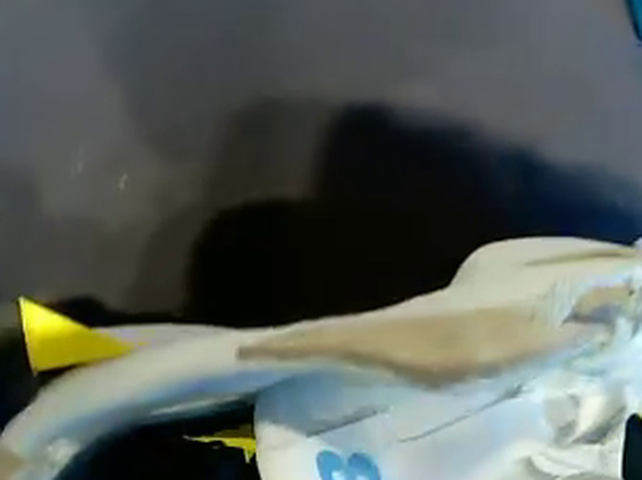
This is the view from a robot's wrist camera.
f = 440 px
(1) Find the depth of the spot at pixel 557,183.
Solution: Along the camera's viewing axis, the spot at pixel 557,183 is 19.4 cm out.
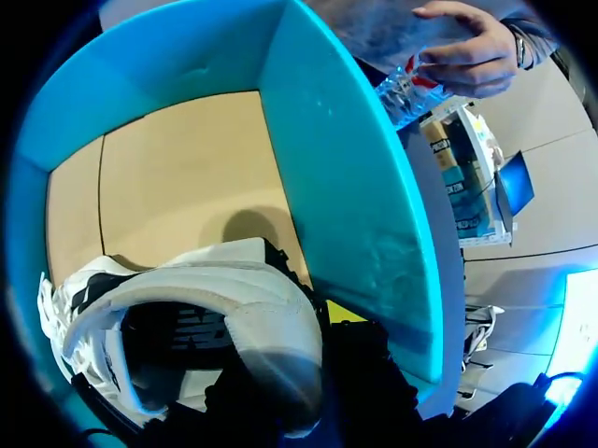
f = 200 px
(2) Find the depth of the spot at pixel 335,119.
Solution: Along the camera's viewing axis, the spot at pixel 335,119 is 9.2 cm out.
